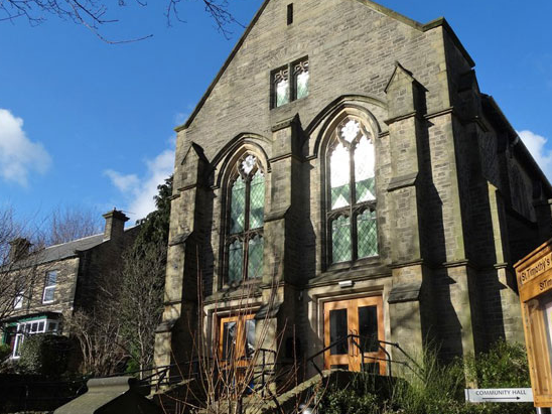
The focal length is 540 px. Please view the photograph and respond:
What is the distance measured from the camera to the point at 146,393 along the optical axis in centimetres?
1365

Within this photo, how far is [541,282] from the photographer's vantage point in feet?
17.7

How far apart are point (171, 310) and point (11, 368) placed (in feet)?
43.5

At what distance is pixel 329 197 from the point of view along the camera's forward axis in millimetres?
16005

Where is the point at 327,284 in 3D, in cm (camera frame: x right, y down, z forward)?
(143, 213, 1466)

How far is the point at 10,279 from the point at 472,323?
64.9 ft

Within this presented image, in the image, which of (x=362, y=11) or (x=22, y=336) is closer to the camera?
(x=362, y=11)

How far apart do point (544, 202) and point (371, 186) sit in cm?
525

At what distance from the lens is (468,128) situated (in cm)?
1480

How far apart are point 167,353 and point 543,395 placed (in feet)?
42.3

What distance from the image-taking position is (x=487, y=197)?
13.6 metres

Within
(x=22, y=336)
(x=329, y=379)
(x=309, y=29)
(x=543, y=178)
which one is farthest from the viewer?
(x=22, y=336)

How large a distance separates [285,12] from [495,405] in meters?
15.1

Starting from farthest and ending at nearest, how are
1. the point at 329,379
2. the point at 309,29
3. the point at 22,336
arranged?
the point at 22,336 > the point at 309,29 > the point at 329,379

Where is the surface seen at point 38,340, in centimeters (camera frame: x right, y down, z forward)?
(-1104, 626, 2562)

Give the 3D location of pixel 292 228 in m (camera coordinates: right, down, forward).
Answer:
(0.49, 0.61, 15.60)

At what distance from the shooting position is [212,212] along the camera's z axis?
1873cm

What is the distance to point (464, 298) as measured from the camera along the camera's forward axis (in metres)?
12.4

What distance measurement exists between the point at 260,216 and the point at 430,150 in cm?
605

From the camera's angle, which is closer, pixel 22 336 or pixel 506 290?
pixel 506 290

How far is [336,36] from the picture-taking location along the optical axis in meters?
17.3

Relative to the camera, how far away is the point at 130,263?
2497 centimetres

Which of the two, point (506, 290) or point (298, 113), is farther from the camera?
point (298, 113)
